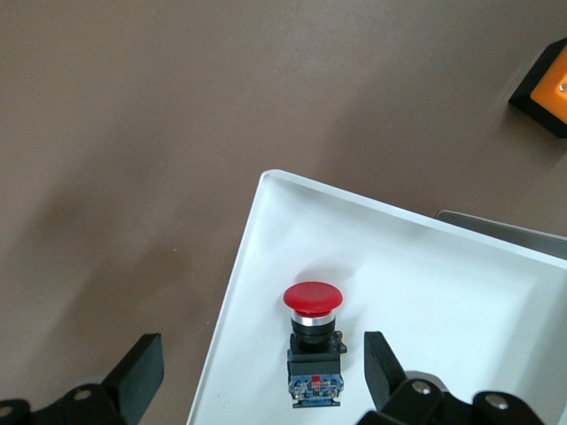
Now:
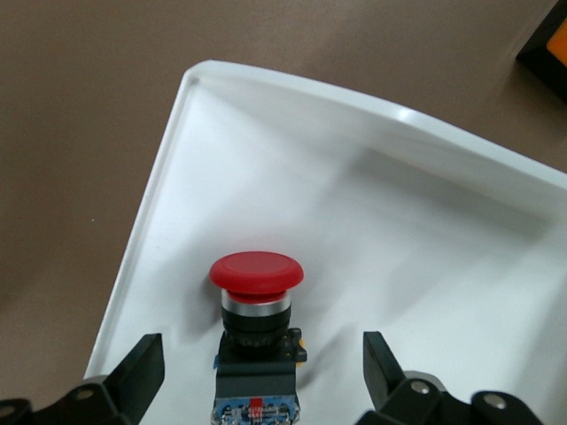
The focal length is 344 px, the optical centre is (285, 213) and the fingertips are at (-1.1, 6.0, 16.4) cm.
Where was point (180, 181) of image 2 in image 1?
[261, 241]
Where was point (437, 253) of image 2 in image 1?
[435, 278]
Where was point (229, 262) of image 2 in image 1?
[295, 290]
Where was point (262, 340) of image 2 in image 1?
[318, 340]
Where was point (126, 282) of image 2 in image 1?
[227, 306]
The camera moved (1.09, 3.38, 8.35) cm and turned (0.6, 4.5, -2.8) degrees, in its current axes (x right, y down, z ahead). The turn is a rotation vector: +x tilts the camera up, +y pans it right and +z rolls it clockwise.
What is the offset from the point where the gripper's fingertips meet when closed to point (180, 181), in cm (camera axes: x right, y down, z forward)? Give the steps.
Match in image 1: (261, 241)
Lens distortion: small
Corrected for the turn = (261, 241) rotated by (-0.6, -4.5, 2.8) degrees = (232, 243)
Shift in y = 243 - 181 = 62 px
Pixels from centre = 243 - 213 = 30 px
Depth = (focal length × move down - pixels from centre × move ahead) / shift = (344 × 3.38 - 30 × 8.35) / 62 = (1162.72 - 250.5) / 62 = 912.22 / 62 = 14.7 cm
Right of the camera = (x - centre x) × depth / focal length = (180 - 285) × 14.7 / 344 = -4.5 cm
Down from the camera = (y - centre y) × depth / focal length = (181 - 213) × 14.7 / 344 = -1.4 cm
Offset = (right, down, depth) - fingertips = (-4.5, -1.4, 14.7) - (-1.1, 6.0, 16.4) = (-3.4, -7.4, -1.7) cm
Between the fingers? no
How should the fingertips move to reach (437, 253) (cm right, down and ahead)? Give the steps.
Match in image 1: (435, 278)
Lens distortion: small
Corrected for the turn = (435, 278) rotated by (-0.6, -4.5, 2.8) degrees = (401, 286)
Shift in x = 401 - 437 = -36 px
Pixels from centre = 401 - 285 = 116 px
Depth = (focal length × move right - pixels from centre × move ahead) / shift = (344 × 1.09 - 116 × 8.35) / (-36) = (374.96 - 968.6) / (-36) = -593.64 / (-36) = 16.5 cm
Right of the camera = (x - centre x) × depth / focal length = (437 - 285) × 16.5 / 344 = 7.3 cm
Down from the camera = (y - centre y) × depth / focal length = (253 - 213) × 16.5 / 344 = 1.9 cm
Offset = (right, down, depth) - fingertips = (7.3, 1.9, 16.5) - (-1.1, 6.0, 16.4) = (8.4, -4.1, 0.1) cm
Between the fingers? no
